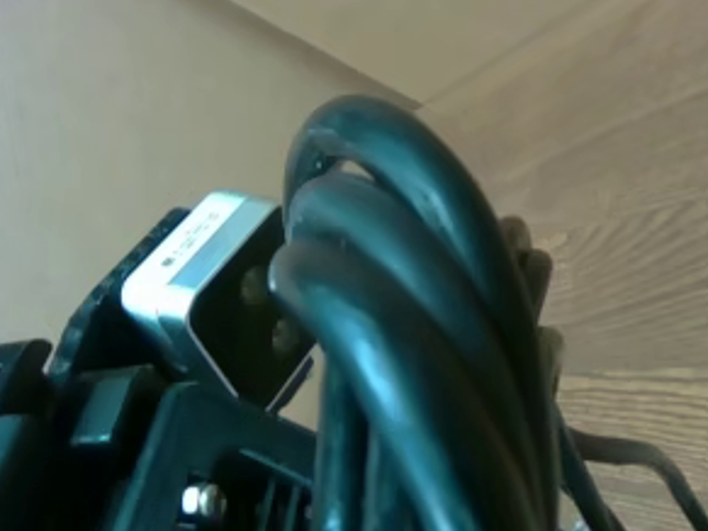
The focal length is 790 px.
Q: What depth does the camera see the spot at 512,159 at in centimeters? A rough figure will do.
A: about 78 cm
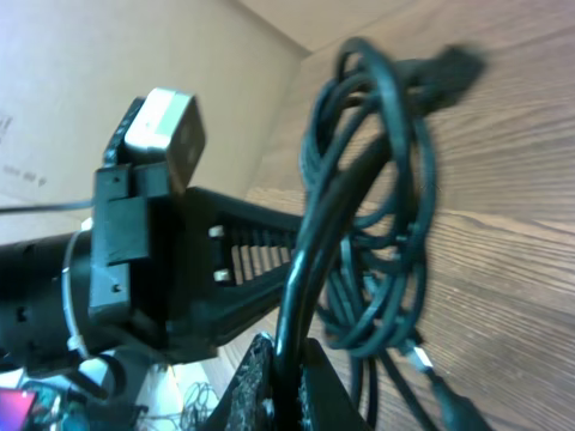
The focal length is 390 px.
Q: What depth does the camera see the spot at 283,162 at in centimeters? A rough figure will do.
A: about 89 cm
